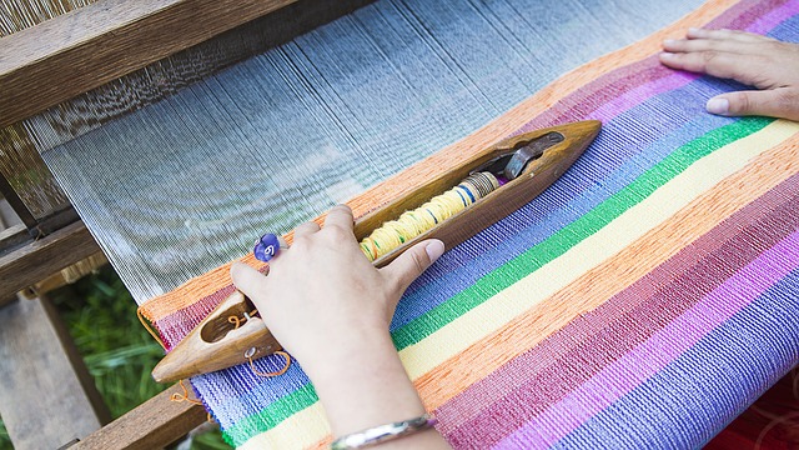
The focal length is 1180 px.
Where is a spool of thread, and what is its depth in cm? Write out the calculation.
Location: (428, 215)
Opposite edges: (363, 251), (495, 176)
Apparent size = √((495 − 363)² + (251 − 176)²) = 152 px
Actual size ≈ 9.5 cm
Distance from the camera = focal length × actual size / apparent size = 1180 × 9.5 / 152 = 73.8 cm
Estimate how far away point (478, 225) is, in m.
0.765
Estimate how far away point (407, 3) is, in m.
0.931
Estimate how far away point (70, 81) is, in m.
0.748
